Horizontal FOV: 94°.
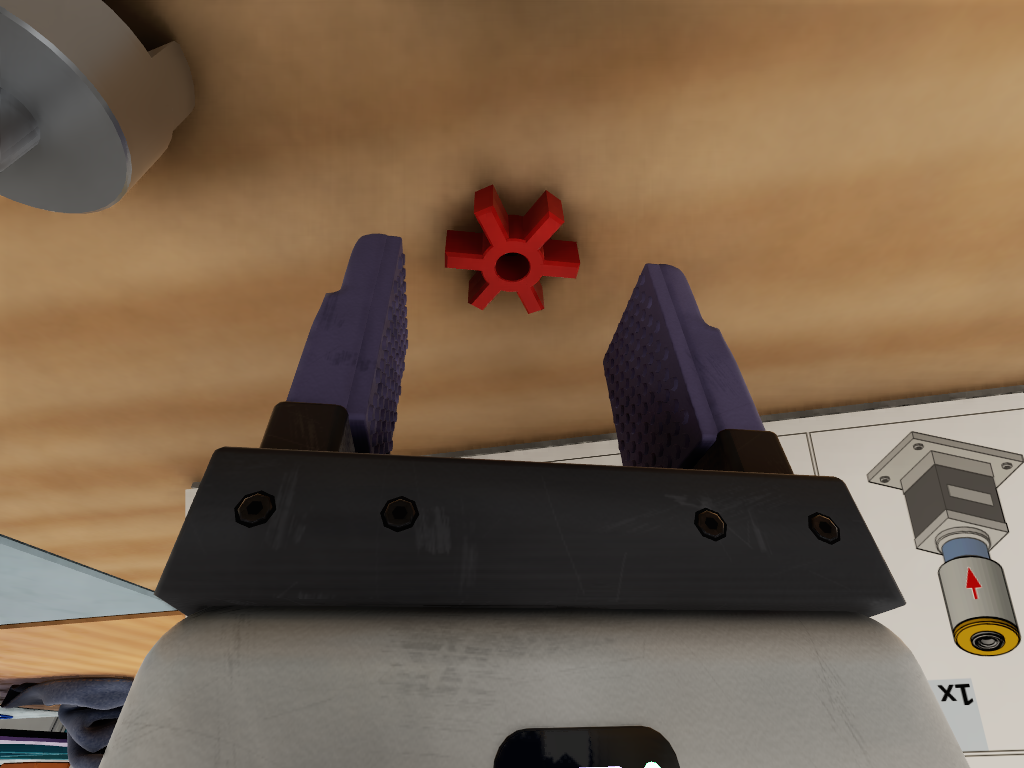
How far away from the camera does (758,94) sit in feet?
0.377

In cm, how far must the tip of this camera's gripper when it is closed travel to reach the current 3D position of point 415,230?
4.1

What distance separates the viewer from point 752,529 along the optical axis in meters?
0.068

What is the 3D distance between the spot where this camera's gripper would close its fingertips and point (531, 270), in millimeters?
16

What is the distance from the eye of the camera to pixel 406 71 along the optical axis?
0.109 m

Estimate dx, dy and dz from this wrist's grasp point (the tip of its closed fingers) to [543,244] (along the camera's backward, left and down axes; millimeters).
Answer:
(-3, -8, -18)

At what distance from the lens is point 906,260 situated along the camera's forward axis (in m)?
0.155

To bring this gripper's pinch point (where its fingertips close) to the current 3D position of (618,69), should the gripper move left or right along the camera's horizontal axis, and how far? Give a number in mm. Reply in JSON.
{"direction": "right", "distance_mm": 23}

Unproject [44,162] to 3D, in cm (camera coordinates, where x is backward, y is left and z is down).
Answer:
(-9.2, 9.0, -4.3)

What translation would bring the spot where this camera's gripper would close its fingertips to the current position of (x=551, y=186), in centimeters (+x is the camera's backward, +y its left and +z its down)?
(-0.2, -1.0, -3.4)

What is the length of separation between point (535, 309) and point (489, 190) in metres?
0.038

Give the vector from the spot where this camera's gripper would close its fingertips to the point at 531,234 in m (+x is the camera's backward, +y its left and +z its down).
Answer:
(0.000, -0.004, -0.020)

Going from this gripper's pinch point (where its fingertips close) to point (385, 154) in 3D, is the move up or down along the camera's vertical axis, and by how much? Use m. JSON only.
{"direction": "up", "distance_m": 0.039}

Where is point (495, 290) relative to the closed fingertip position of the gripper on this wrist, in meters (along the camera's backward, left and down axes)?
(-0.014, 0.006, -0.007)

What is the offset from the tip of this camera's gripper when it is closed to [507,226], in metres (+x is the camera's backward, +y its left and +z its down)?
(-0.003, 0.002, -0.023)

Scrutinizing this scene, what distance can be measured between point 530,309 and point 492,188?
1.50 inches

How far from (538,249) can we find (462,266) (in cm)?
2.2

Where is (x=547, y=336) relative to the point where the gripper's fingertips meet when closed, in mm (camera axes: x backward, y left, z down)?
(-48, -12, 3)

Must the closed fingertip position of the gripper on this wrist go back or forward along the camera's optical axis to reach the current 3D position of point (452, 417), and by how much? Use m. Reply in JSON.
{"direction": "forward", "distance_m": 0.087}

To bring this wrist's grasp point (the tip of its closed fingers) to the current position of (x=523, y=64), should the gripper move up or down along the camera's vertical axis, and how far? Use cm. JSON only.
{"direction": "up", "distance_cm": 5.2}
